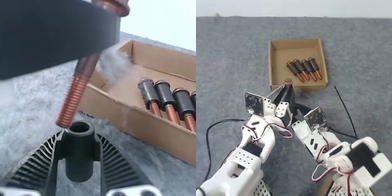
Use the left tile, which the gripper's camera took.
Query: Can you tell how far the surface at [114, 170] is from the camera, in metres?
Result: 0.087m.
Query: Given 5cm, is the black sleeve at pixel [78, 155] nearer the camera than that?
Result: No.
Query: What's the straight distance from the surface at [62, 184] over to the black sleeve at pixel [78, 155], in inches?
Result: 2.1in.
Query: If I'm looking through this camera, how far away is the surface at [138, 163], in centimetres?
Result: 17.0cm.
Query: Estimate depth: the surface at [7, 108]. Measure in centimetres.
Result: 20.5cm.
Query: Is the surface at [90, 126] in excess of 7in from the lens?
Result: No.
